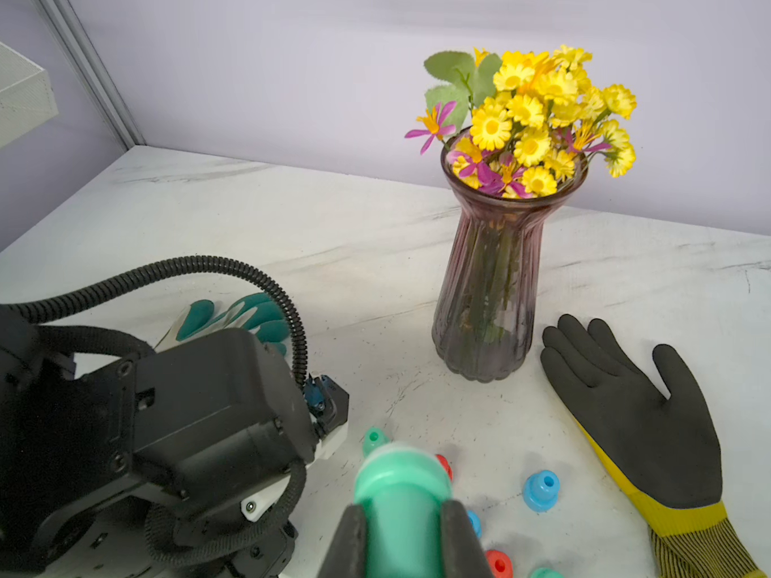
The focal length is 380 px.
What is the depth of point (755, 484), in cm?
32.8
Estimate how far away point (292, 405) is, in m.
0.168
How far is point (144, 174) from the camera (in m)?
0.665
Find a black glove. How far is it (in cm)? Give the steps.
Pixel: (651, 434)
Opposite edges: (611, 475), (711, 420)
Size in the image = sqrt((711 - 611)^2 + (475 - 420)^2) = 114 px
Real size: about 9.9 cm
Distance = focal length * real size / size in the image = 380 * 9.9 / 114 = 33.0 cm
